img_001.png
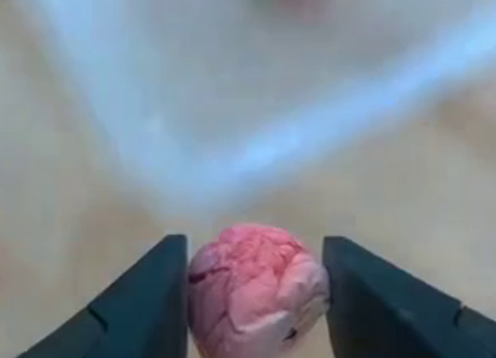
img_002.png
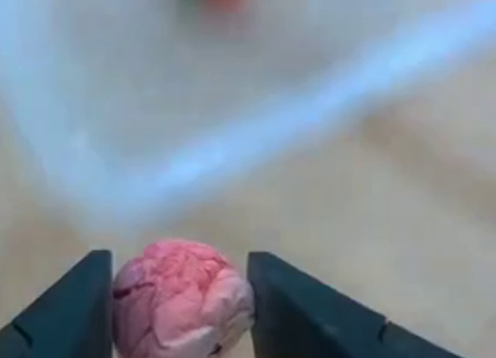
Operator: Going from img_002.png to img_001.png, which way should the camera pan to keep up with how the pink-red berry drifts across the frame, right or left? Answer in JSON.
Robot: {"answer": "right"}
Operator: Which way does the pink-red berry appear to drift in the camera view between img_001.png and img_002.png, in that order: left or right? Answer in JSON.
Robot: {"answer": "left"}
